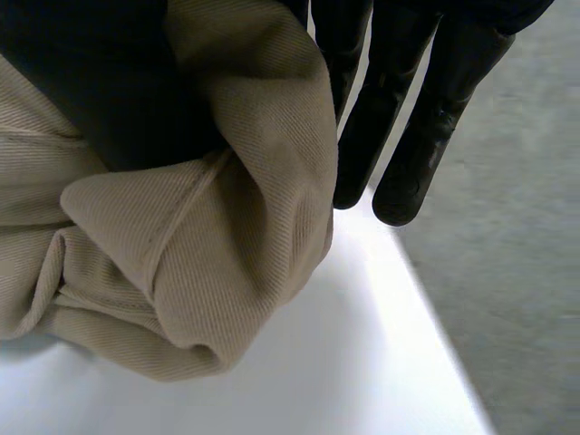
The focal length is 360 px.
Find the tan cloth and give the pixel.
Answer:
(182,273)

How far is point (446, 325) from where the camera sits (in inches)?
23.39

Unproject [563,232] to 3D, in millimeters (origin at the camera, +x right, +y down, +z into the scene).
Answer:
(405, 26, 519)

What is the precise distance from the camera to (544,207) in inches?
19.96

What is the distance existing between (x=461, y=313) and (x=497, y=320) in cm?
6.0

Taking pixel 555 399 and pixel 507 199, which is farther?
pixel 555 399

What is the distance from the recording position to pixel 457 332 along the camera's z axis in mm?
598

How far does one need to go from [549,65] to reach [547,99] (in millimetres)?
41

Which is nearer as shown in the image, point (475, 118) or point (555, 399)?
point (475, 118)

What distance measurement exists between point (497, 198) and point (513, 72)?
0.168 meters

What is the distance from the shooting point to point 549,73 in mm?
444

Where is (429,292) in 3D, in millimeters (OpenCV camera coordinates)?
(229, 125, 573)

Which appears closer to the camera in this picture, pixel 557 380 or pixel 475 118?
pixel 475 118

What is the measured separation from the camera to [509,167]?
0.491 m

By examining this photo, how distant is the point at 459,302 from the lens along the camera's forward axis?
576 millimetres

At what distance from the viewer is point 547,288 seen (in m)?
0.554

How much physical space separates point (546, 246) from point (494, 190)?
12.7 centimetres

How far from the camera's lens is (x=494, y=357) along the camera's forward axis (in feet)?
2.003
